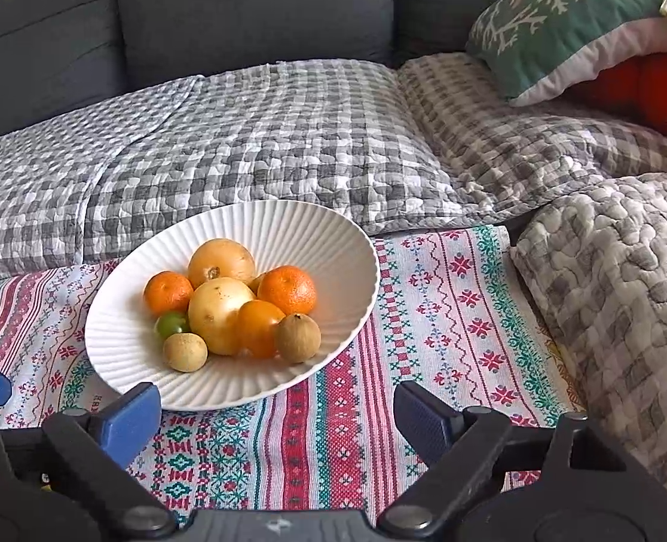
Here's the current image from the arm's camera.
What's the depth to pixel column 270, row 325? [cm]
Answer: 25.5 centimetres.
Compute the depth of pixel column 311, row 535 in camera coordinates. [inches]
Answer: 2.1 inches.
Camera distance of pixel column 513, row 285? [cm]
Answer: 31.3 centimetres.
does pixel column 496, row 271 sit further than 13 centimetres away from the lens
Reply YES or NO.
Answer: YES.
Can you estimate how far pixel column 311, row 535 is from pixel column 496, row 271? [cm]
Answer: 29.5 centimetres.
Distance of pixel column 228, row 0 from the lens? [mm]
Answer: 699 millimetres.
